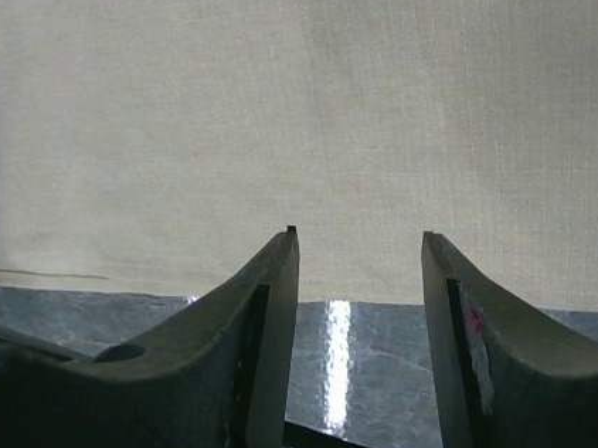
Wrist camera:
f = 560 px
[request] How far left or right should I steer the arm to line up with the plain beige cloth napkin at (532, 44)? I need it in cm. Round it. Say it as you would aloud.
[reply] six centimetres right
[request] How far does the TCP still need to travel forward to reach the level of the plain beige cloth napkin? I need it in cm. Round it. Say it as you would aloud.
[reply] seven centimetres
